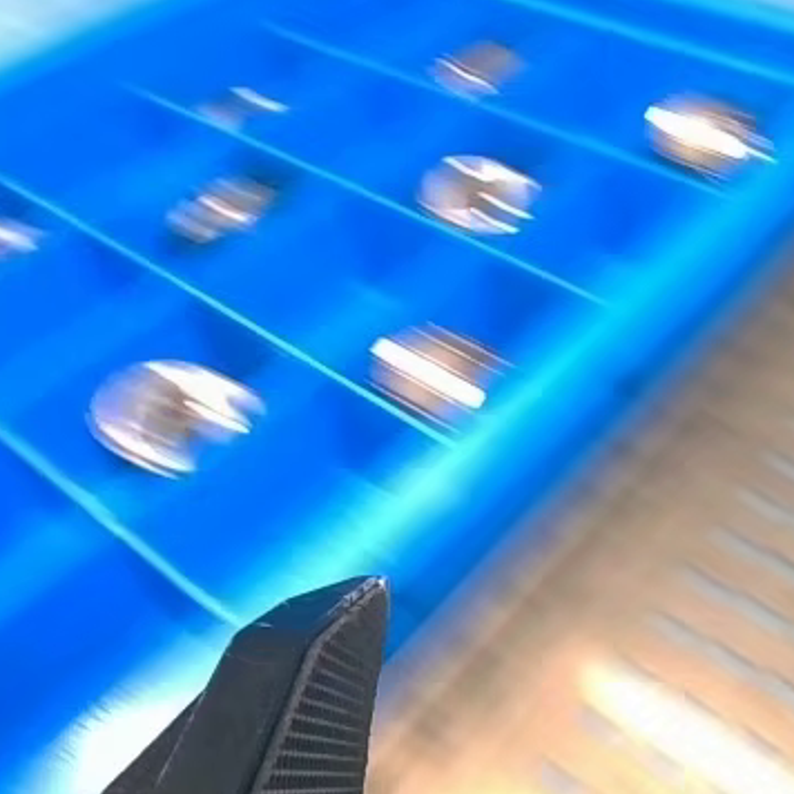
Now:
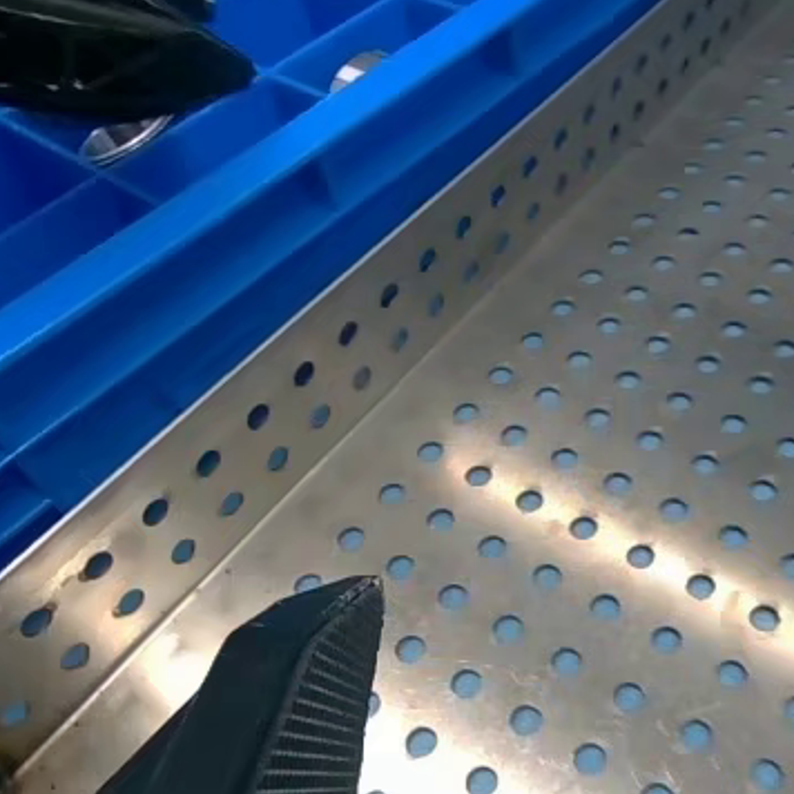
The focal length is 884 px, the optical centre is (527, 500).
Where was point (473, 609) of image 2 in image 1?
out of view
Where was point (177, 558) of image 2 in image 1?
out of view
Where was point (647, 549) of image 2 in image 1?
out of view
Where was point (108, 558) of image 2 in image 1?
out of view
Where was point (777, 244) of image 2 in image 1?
out of view
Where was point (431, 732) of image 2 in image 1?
out of view
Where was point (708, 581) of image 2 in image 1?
out of view
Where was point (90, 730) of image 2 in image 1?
out of view
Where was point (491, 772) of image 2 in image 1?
out of view
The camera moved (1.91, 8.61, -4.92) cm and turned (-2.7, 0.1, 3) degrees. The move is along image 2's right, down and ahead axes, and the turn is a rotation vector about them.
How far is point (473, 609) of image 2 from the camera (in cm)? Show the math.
Match in image 1: out of view, so can't triangulate
Estimated depth ≈ 20.7 cm
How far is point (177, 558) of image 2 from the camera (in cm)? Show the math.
Match in image 1: out of view, so can't triangulate
Estimated depth ≈ 20.3 cm
